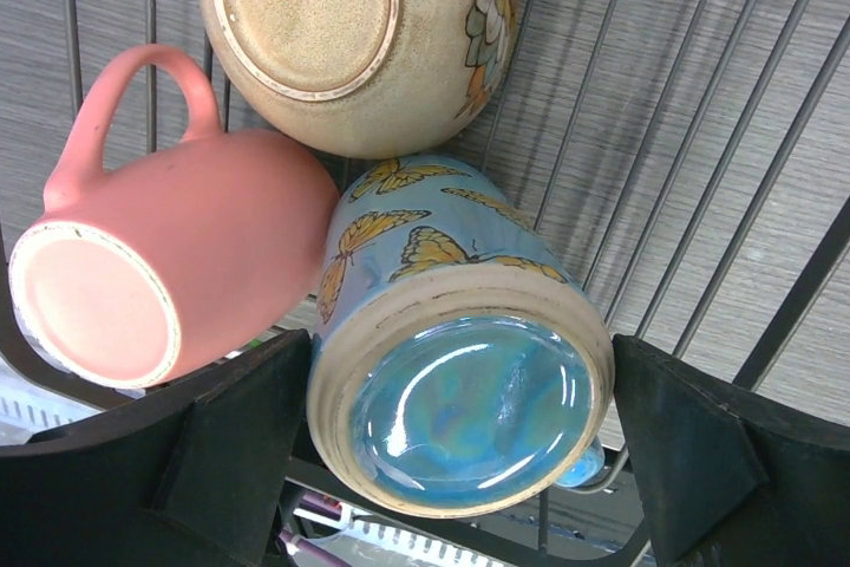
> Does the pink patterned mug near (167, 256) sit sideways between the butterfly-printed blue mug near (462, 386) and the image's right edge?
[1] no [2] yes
1
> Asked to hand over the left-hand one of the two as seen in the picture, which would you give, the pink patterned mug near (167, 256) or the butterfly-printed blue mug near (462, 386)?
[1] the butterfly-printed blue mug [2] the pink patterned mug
2
